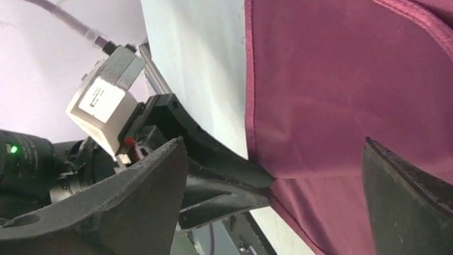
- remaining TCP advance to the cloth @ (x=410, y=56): 3.8 centimeters
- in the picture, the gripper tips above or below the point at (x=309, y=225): above
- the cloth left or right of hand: right
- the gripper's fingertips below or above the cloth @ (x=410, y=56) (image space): below
